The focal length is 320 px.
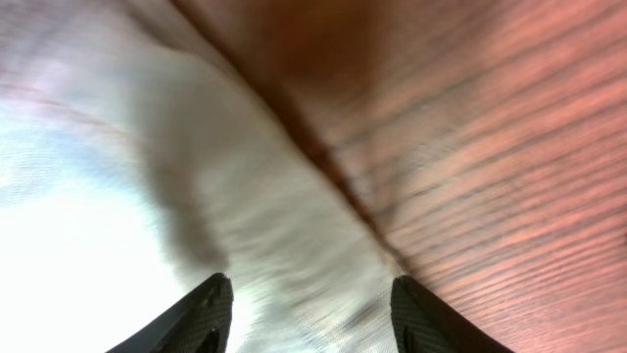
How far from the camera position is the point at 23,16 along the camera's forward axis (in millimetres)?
73

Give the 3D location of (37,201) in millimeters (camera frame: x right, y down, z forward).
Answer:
(-86, 8, 100)

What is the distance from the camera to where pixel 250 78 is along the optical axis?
0.081 meters

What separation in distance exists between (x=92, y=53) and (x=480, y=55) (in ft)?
0.312

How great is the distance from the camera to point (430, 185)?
0.098 meters

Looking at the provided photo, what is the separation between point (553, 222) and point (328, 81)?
90 mm

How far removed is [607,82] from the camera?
80 millimetres

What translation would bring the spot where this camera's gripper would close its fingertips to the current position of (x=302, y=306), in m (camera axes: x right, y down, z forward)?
(-0.003, 0.019, 0.036)

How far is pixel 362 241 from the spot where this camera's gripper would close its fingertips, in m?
0.027

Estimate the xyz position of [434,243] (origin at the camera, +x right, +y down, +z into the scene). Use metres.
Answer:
(0.043, 0.024, 0.111)

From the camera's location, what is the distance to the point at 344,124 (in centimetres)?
8.7

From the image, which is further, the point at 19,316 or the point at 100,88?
the point at 19,316

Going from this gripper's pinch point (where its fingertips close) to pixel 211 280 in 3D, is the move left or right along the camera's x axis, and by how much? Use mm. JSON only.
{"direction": "left", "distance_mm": 26}

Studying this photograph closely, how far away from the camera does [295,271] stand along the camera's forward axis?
0.392 ft

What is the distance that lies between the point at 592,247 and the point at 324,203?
97mm

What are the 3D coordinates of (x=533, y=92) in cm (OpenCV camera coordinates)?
(5.8, -2.1, 8.2)

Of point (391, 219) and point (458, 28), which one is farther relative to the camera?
point (391, 219)

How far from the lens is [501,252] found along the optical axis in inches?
4.47

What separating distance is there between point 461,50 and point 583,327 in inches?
5.54

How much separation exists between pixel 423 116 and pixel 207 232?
78 mm

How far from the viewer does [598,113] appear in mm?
85

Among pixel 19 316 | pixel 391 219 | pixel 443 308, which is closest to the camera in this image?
pixel 443 308

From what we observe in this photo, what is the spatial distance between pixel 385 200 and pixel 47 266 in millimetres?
124

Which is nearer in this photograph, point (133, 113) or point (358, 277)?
point (133, 113)

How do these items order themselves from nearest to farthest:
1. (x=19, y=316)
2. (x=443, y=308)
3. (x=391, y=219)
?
(x=443, y=308) → (x=391, y=219) → (x=19, y=316)

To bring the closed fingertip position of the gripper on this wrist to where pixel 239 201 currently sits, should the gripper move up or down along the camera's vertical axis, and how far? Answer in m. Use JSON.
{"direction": "up", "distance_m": 0.026}

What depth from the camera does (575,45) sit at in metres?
0.076
